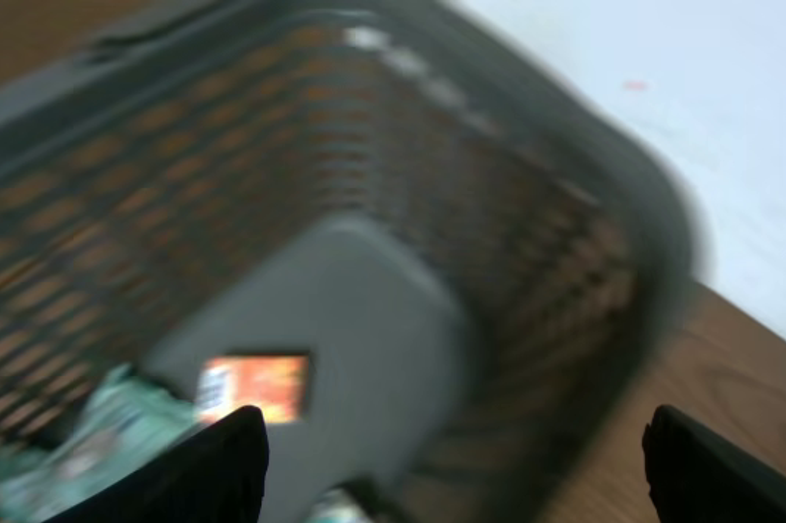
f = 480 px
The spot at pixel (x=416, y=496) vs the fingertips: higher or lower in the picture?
lower
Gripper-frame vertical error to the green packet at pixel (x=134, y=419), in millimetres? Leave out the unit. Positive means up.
-186
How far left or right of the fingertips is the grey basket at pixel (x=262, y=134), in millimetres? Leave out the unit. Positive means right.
-137
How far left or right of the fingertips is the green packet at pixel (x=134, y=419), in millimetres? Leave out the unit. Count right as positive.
-237
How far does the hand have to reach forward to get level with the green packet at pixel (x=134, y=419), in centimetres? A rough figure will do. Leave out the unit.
19
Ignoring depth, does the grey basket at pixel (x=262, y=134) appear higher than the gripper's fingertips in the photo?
yes
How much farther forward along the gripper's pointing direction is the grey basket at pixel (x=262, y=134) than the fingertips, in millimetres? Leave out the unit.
276
